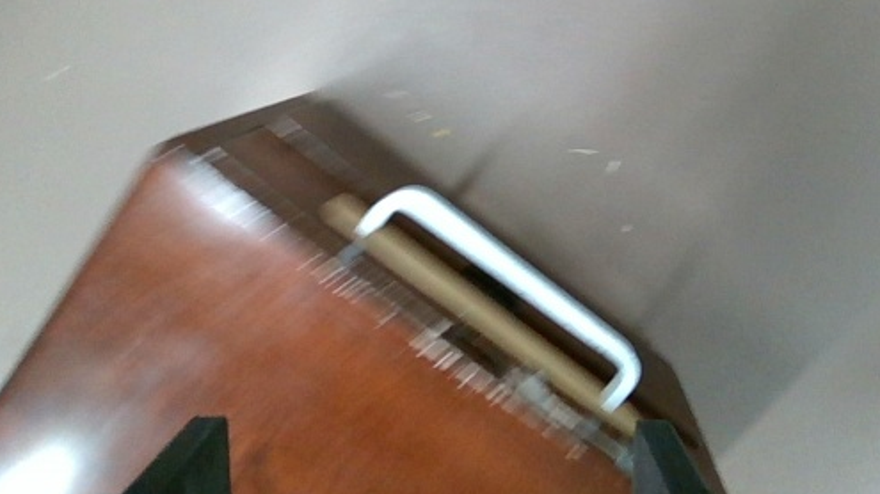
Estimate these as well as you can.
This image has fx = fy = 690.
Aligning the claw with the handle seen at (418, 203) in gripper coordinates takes 2cm left and 3cm up.
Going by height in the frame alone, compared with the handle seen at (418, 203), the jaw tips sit lower.
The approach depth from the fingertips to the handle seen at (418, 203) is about 18cm.
